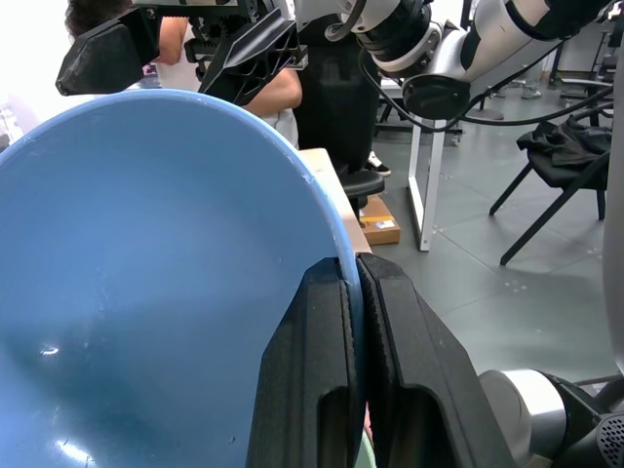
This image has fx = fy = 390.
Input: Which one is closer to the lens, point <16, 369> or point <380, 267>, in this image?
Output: Point <380, 267>, it seems.
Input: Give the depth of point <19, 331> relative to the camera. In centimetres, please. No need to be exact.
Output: It's roughly 12 cm from the lens.
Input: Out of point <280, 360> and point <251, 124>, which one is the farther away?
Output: My answer is point <251, 124>.
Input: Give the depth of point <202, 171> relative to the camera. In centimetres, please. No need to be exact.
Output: Depth: 11 cm.
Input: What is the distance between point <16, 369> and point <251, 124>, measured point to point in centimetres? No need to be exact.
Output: That's roughly 11 cm.
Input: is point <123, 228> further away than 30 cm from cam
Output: No
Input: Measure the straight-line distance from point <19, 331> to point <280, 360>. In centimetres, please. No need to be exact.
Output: roughly 11 cm
